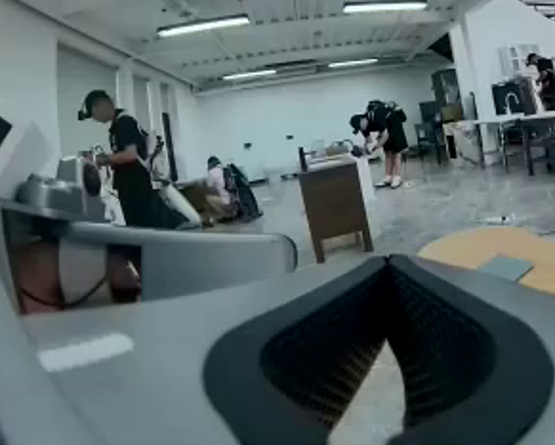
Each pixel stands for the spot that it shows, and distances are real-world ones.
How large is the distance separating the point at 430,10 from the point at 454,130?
2.12m

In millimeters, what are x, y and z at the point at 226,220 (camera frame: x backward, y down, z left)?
(-4083, -16, 670)

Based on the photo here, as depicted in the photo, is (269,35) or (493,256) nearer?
(493,256)

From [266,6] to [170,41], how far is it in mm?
1719

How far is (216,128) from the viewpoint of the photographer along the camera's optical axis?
17.220 ft

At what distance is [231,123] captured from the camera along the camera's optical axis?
5.18 meters

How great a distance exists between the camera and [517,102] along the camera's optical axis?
2847 mm

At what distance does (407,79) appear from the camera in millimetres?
4452

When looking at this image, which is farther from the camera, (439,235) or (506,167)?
(506,167)

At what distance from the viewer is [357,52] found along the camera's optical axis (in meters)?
4.30

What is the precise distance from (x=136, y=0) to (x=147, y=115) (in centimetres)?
238.3

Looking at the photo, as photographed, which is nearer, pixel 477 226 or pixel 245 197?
pixel 477 226

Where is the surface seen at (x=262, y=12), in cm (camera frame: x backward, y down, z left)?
(-339.4, -277.2, 41.6)

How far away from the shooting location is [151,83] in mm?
4953

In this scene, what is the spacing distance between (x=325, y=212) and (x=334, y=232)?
17.0cm

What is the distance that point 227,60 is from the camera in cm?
472.7

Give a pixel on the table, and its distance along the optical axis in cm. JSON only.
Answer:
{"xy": [550, 281], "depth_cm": 63.7}

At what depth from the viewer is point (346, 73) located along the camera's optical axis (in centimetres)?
461.2
